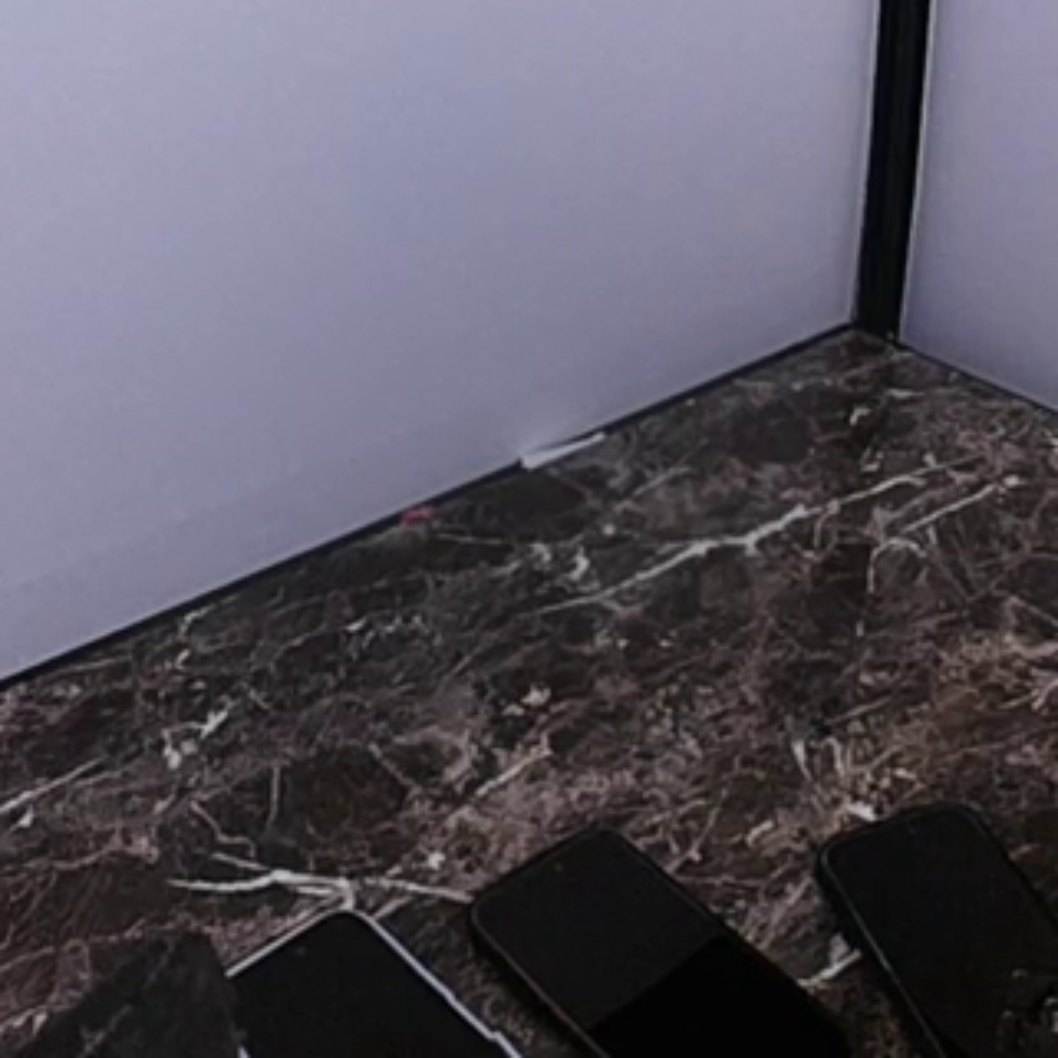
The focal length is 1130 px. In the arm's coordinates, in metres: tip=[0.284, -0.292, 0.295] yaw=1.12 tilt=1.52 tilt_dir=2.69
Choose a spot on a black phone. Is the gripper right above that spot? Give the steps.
Black phone: pixel (957, 934)
Spot straight below the gripper: below the image
Gap right in the image ~ 0.116 m
Gap up in the image ~ 0.201 m
Image right, in the arm's axes = (cos(yaw), sin(yaw)) = (cos(1.12), sin(1.12)) = (0.436, 0.900)
Image up, in the arm's axes = (-sin(yaw), cos(yaw)) = (-0.900, 0.436)
Move = gap right * image right + gap up * image up = 0.116 * (0.436, 0.900) + 0.201 * (-0.900, 0.436) = (-0.130, 0.192) m
New position = tip + move = (0.284, -0.292) + (-0.130, 0.192) = (0.154, -0.100) m
Length of the move = sqrt((-0.130)**2 + 0.192**2) = 0.232 m
Lined up (within 0.02 m)? 0.232 >= 0.02, so no
